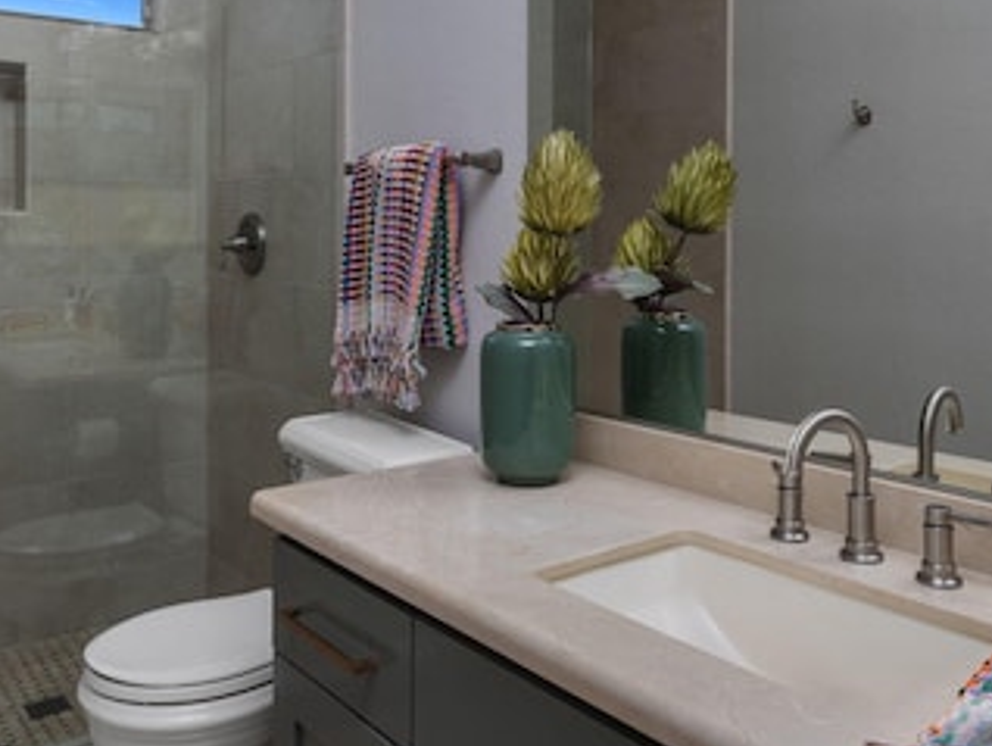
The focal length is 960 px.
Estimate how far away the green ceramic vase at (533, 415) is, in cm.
141.8
